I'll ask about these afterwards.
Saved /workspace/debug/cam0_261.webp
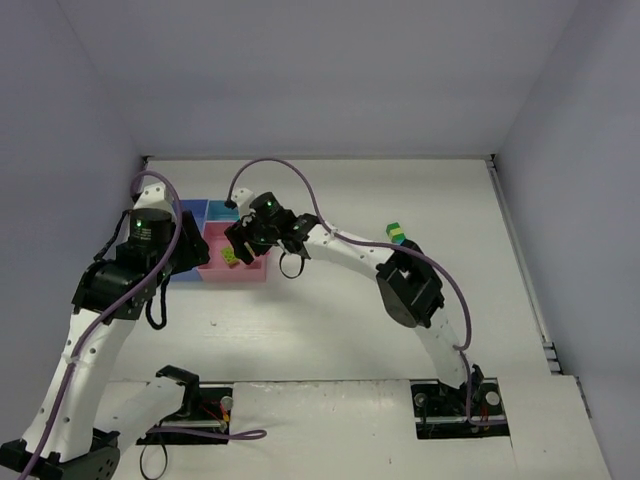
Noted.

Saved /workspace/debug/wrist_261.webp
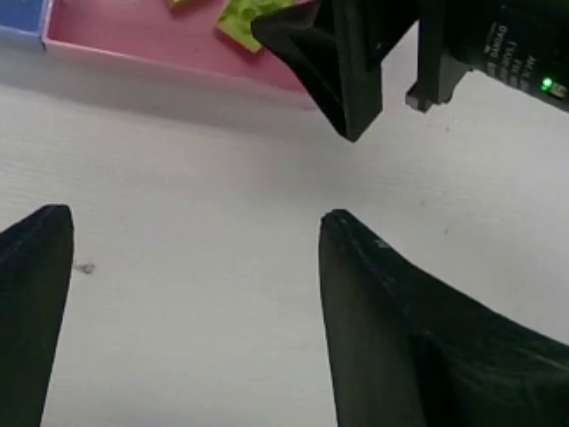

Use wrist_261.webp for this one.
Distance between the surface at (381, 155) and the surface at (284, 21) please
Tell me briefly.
That's roughly 17.5 centimeters.
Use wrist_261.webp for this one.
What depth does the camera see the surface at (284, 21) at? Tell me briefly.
I'd estimate 29.2 centimeters.
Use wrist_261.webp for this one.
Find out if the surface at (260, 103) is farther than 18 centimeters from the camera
Yes
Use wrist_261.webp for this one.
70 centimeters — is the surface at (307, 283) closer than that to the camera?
Yes
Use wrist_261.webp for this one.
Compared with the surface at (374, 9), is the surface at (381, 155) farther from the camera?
Yes
